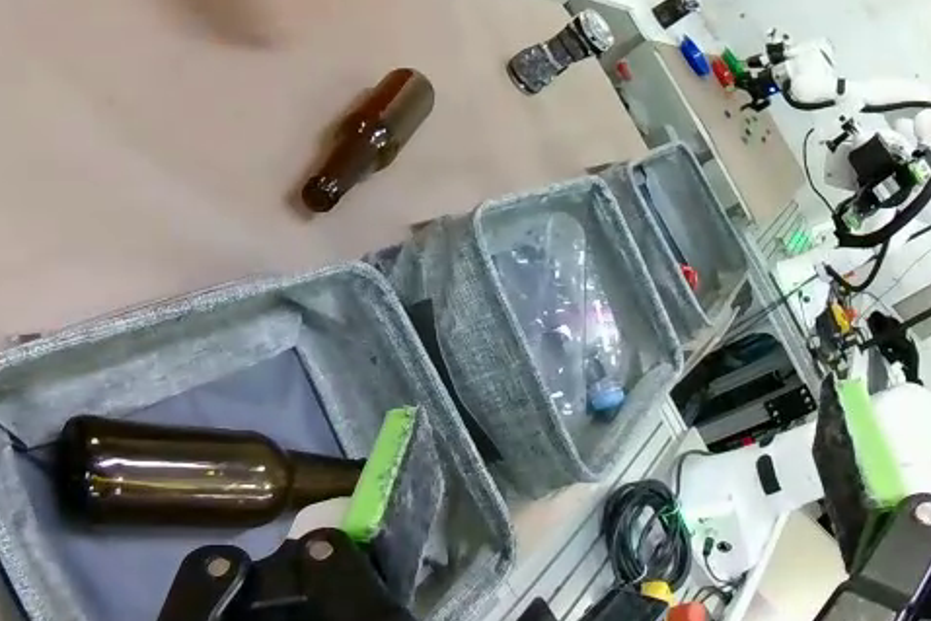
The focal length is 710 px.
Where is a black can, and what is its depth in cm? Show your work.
Pixel: (587, 36)
Edges: (514, 82), (607, 22)
Span in the image = √((607 - 514)² + (82 - 22)²) = 111 px
Real span ≈ 14.1 cm
Depth = focal length × real span / span in the image = 710 × 14.1 / 111 = 90.2 cm
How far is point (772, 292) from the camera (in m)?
1.89
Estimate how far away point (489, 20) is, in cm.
93.1
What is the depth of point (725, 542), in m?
0.92
